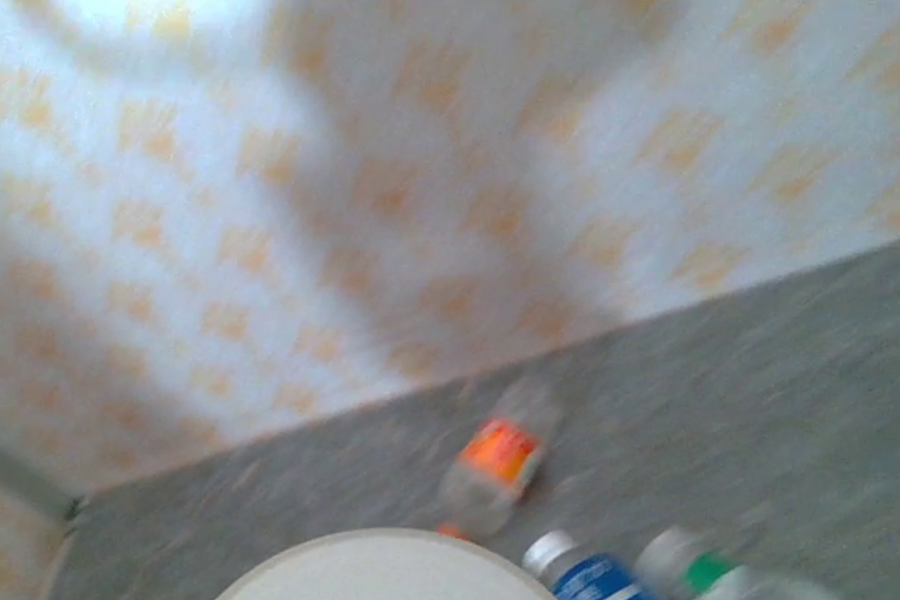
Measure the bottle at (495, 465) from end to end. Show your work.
Physical size ~ 13.4 cm
Edge pixels: (458, 527), (543, 385)
Size in pixels = sqrt((543 - 458)**2 + (527 - 385)**2) = 165 px
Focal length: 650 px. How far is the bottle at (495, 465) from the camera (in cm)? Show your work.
Depth = focal length * physical size / size in pixels = 650 * 13.4 / 165 = 52.8 cm
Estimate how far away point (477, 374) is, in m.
0.660
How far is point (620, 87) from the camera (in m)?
0.454
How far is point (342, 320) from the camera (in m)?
0.635
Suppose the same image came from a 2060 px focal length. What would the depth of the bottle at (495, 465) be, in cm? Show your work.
Depth = focal length * physical size / size in pixels = 2060 * 13.4 / 165 = 167.3 cm
